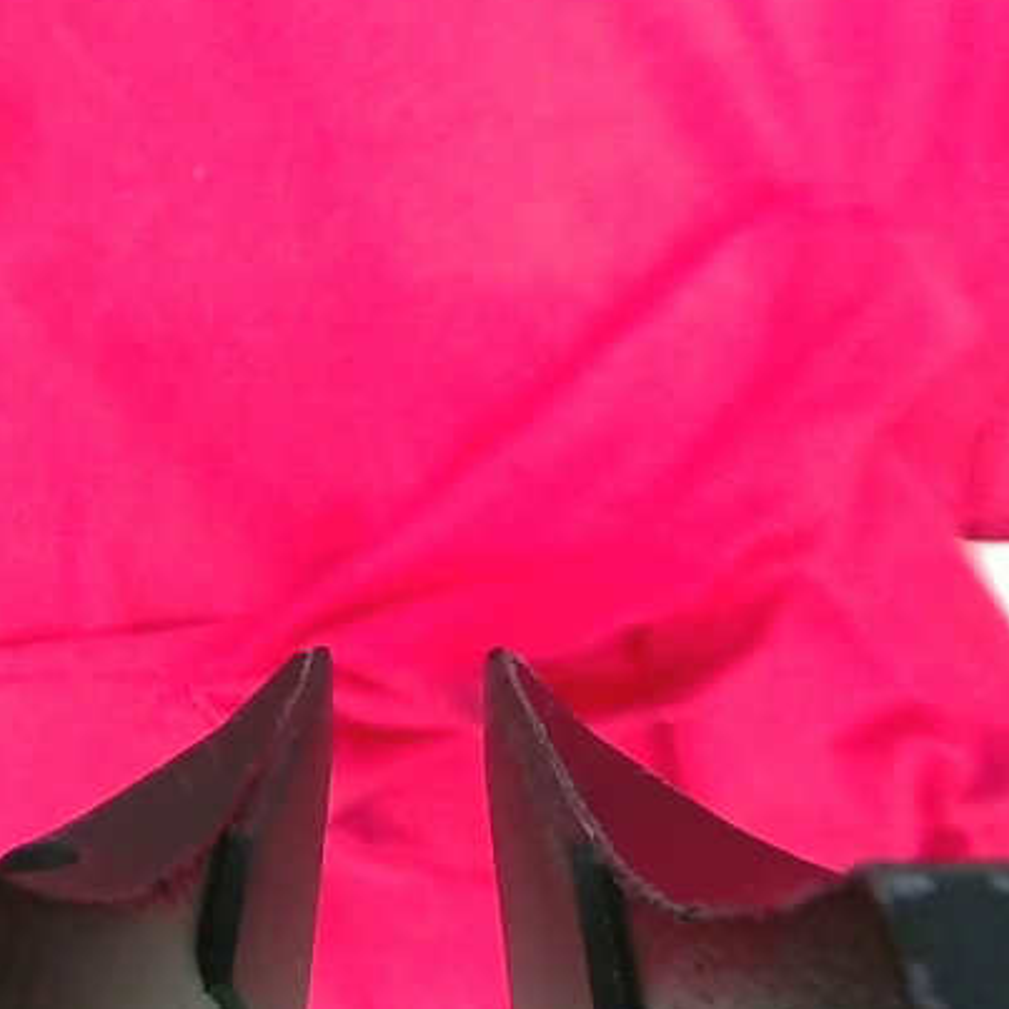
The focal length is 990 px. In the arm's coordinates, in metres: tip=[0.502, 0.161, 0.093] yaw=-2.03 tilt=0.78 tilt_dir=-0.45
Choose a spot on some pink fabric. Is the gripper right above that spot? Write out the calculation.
Pink fabric: pixel (106, 329)
Spot straight below the gripper: (410, 611)
Gap right in the image: about -0.065 m
Gap up in the image: about 0.062 m
Image right, in the arm's axes = (cos(yaw), sin(yaw)) = (cos(-2.03), sin(-2.03)) = (-0.443, -0.896)
Image up, in the arm's axes = (-sin(yaw), cos(yaw)) = (0.896, -0.443)
Move = gap right * image right + gap up * image up = -0.065 * (-0.443, -0.896) + 0.062 * (0.896, -0.443) = (0.084, 0.031) m
Target = tip + move = (0.502, 0.161) + (0.084, 0.031) = (0.586, 0.192) m
Distance to move = sqrt(0.084^2 + 0.031^2) = 0.090 m
Lined up (within 0.02 m)? 0.090 >= 0.02, so no
